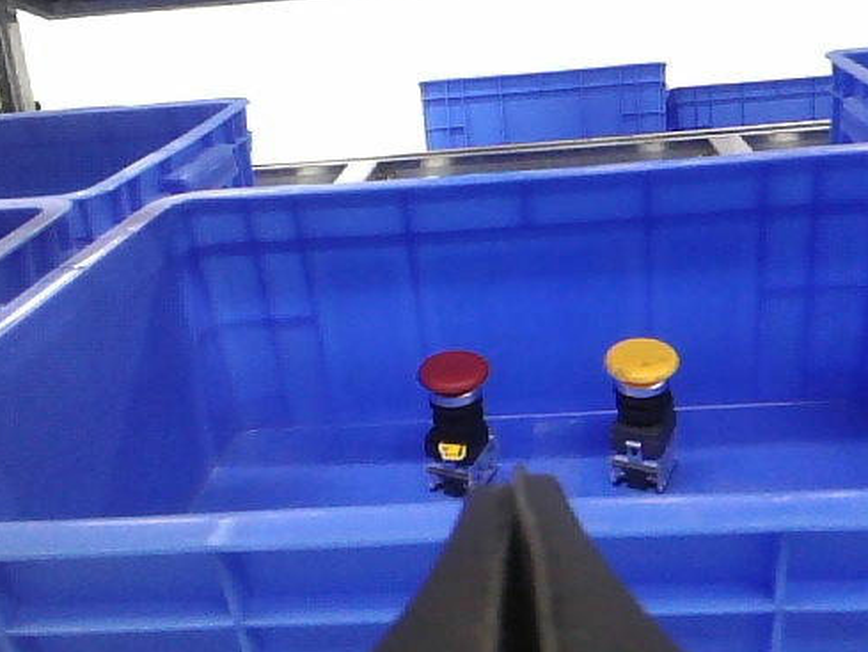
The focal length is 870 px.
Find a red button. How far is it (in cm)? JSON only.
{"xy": [453, 370], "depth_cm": 47.3}
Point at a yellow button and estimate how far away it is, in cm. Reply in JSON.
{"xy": [643, 363], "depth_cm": 45.7}
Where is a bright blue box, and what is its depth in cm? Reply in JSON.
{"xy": [733, 514], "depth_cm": 20.7}
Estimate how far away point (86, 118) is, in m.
0.828
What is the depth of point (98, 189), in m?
0.549
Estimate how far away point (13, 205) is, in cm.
52.4
